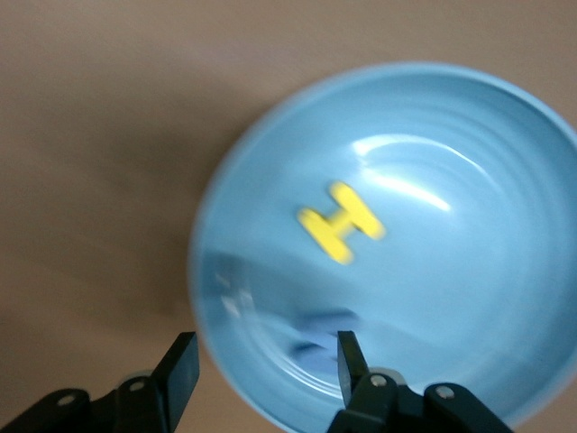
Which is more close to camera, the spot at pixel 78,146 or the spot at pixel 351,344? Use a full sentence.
Of the spot at pixel 78,146 and the spot at pixel 351,344, the lower depth value goes to the spot at pixel 351,344.

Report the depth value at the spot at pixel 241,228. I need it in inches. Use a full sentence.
From the lens, the spot at pixel 241,228 is about 6.8in away.

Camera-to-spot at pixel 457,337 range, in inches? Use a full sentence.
Along the camera's viewing axis, the spot at pixel 457,337 is 7.5in out.

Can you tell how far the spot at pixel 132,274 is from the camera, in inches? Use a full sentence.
The distance from the camera to the spot at pixel 132,274 is 7.4in.

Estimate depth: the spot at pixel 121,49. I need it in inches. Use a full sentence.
Measured from the camera, the spot at pixel 121,49 is 6.4in away.

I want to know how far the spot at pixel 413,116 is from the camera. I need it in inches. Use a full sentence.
Along the camera's viewing axis, the spot at pixel 413,116 is 6.4in out.

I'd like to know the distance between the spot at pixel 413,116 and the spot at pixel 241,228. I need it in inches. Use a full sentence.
The segment joining the spot at pixel 413,116 and the spot at pixel 241,228 has a length of 3.8in.

